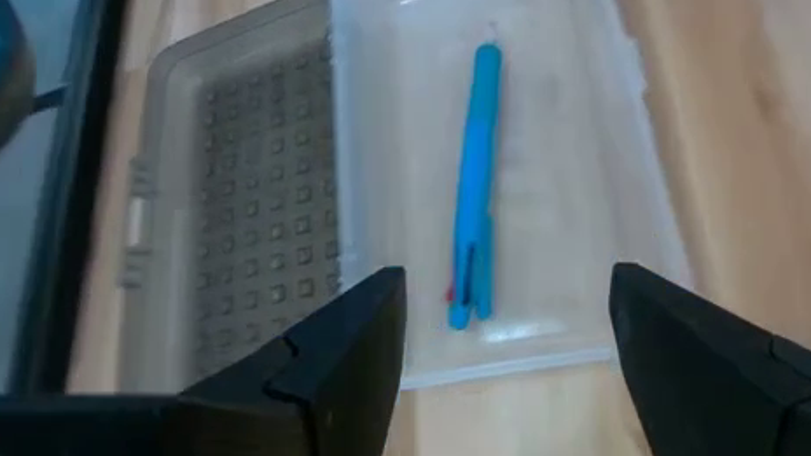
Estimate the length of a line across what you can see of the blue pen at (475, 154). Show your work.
Actual size ≈ 12.7 cm
Endpoints: (470, 314), (480, 47)
Size in pixels = √((480 - 470)² + (314 - 47)²) = 267 px
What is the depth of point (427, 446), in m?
0.241
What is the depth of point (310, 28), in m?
0.333
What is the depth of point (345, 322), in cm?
7.9
